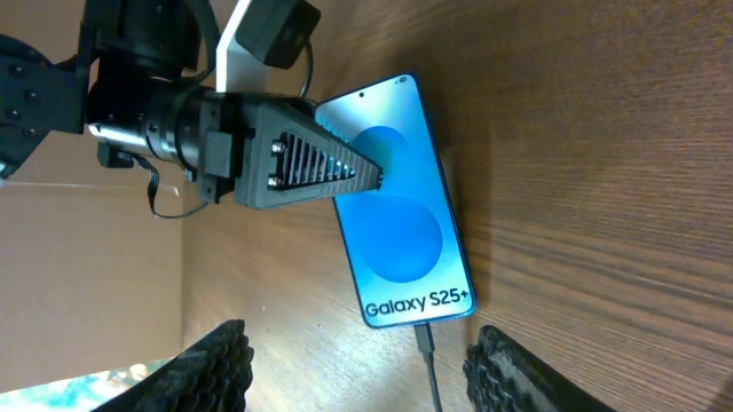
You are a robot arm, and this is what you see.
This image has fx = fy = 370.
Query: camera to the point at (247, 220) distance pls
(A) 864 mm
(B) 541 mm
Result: B
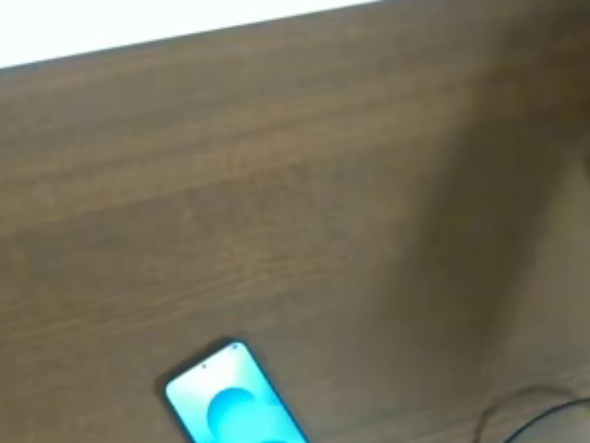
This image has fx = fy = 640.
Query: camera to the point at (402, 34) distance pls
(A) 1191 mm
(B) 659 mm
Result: B
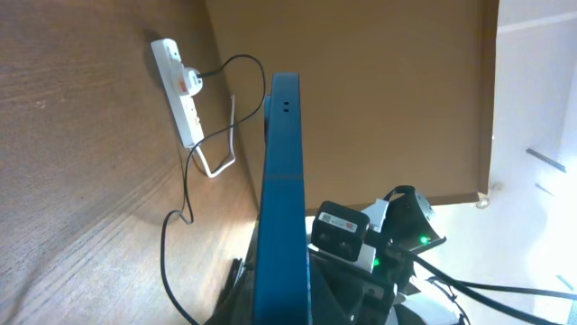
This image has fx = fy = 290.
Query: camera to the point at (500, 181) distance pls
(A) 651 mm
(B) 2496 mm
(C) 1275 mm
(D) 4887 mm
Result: B
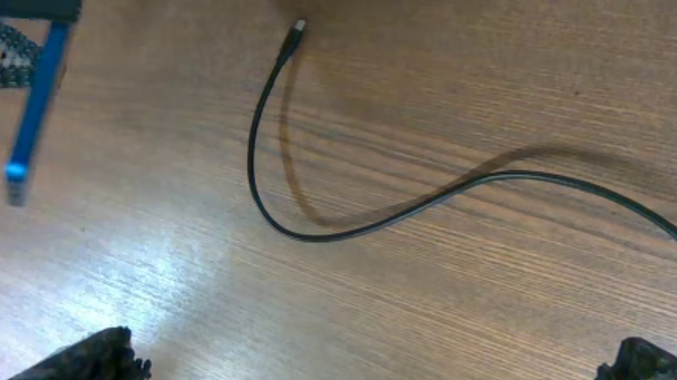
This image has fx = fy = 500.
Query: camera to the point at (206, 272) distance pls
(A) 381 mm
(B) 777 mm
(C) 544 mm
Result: A
